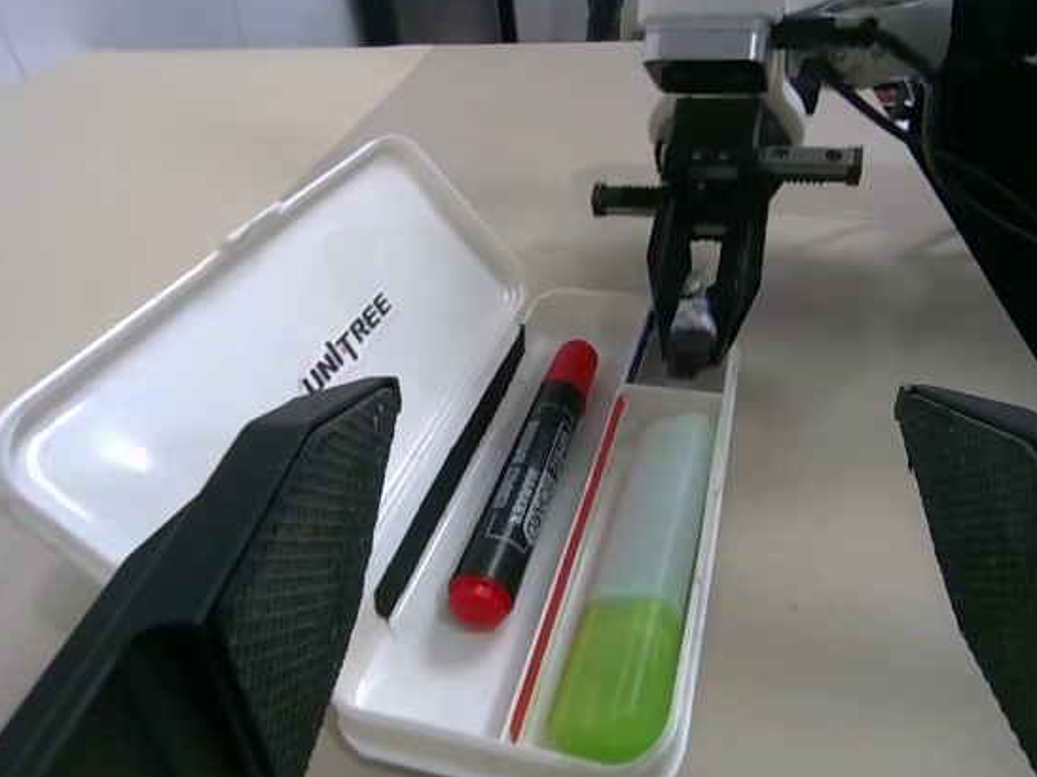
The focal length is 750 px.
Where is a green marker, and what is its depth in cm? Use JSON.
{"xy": [611, 705], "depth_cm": 17.0}
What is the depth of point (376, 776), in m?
0.18
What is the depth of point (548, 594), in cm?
21.9
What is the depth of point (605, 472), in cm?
26.0
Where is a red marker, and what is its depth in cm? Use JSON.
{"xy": [484, 582], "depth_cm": 20.2}
